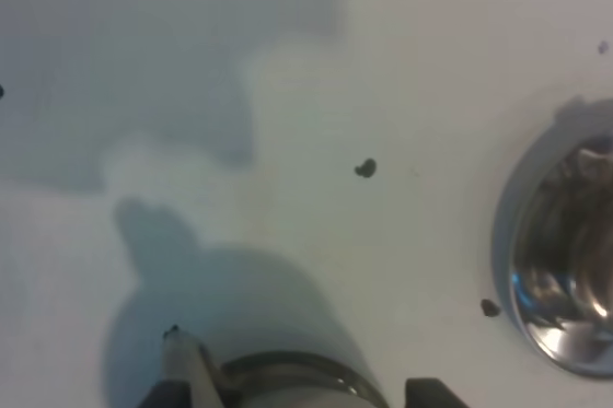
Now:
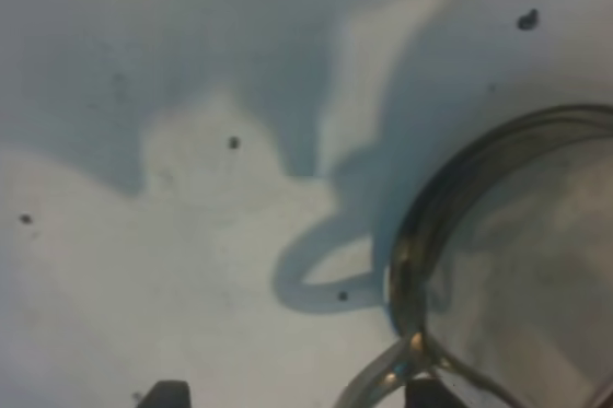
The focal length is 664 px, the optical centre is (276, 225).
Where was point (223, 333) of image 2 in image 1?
out of view
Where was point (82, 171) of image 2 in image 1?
out of view
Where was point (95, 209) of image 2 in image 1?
out of view
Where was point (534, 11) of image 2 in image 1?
[173, 324]
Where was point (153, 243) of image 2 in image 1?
out of view
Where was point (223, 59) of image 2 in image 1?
out of view
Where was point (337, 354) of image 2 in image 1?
out of view
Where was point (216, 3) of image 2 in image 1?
out of view
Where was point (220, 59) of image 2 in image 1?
out of view
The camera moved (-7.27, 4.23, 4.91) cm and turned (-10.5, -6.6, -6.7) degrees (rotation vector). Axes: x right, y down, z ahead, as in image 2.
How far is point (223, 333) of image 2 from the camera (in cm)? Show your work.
Match in image 1: out of view, so can't triangulate
Estimated depth ≈ 20.1 cm
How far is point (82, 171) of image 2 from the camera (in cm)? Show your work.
Match in image 1: out of view, so can't triangulate
Estimated depth ≈ 17.5 cm
